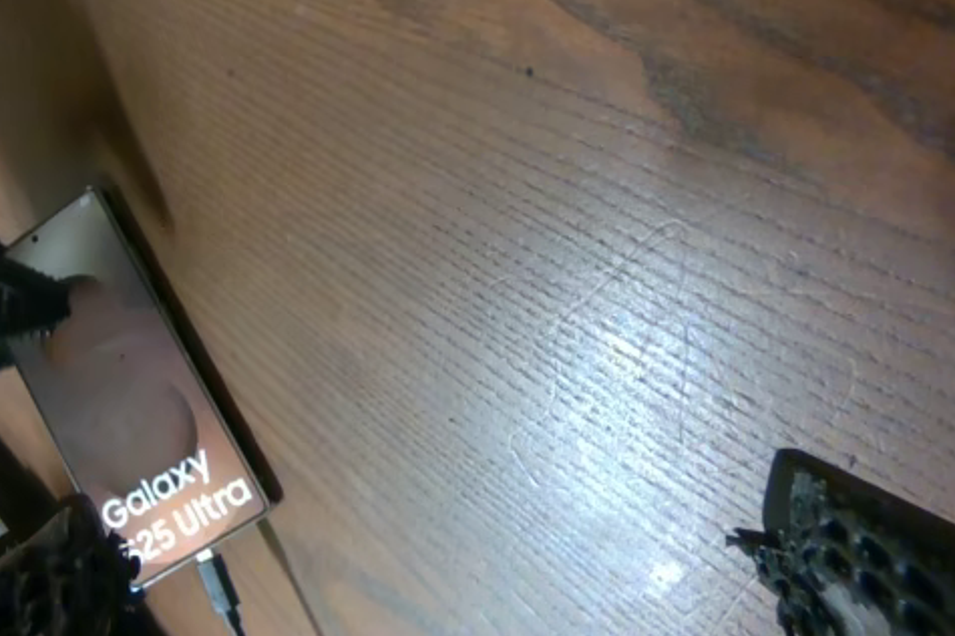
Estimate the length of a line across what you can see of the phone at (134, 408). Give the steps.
True span: about 16.8 cm
Opposite edges: (36, 229), (208, 543)
Span in the image = sqrt((208 - 36)^2 + (543 - 229)^2) = 358 px
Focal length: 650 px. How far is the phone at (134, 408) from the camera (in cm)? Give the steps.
Depth = focal length * true span / span in the image = 650 * 16.8 / 358 = 30.5 cm
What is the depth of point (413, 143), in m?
0.18
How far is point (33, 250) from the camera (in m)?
0.31
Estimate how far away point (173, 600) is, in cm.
36.4
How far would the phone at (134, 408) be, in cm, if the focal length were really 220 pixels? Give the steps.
Depth = focal length * true span / span in the image = 220 * 16.8 / 358 = 10.3 cm
